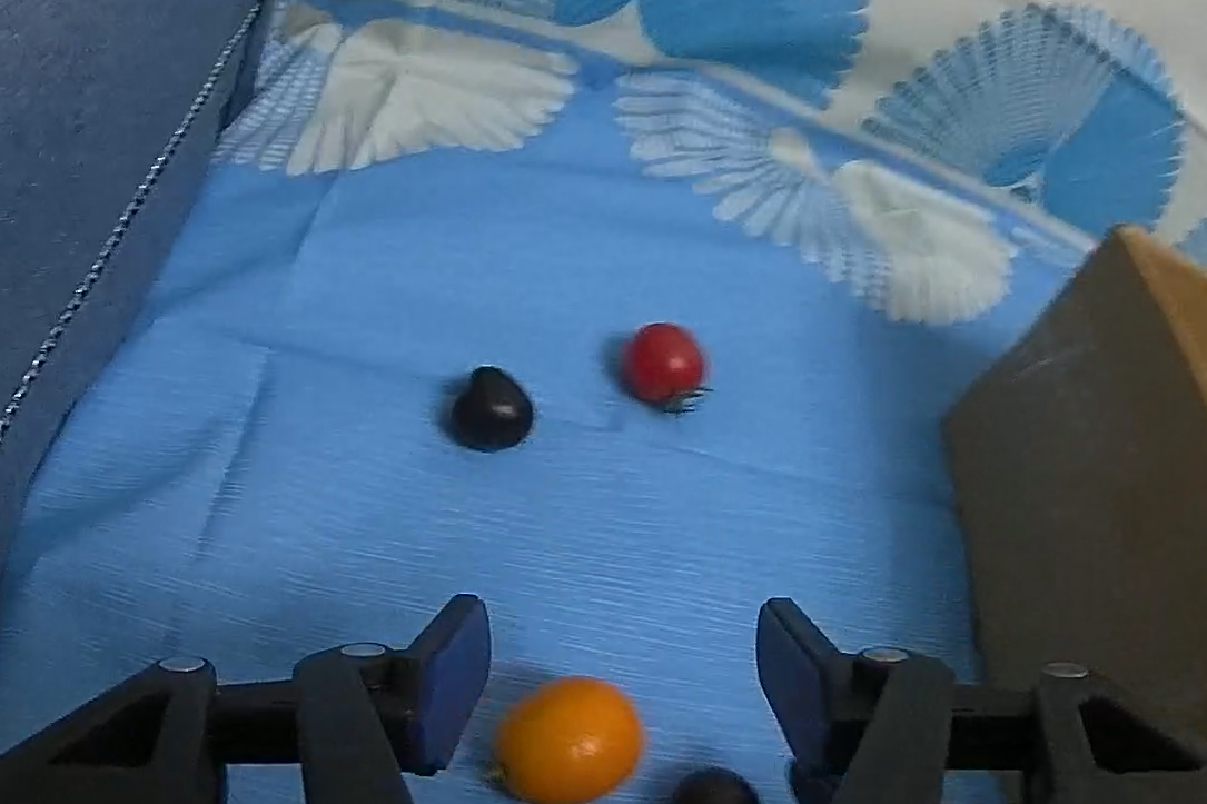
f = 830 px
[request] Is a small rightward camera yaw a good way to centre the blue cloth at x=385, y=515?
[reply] No
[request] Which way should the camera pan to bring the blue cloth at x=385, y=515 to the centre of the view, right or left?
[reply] Left
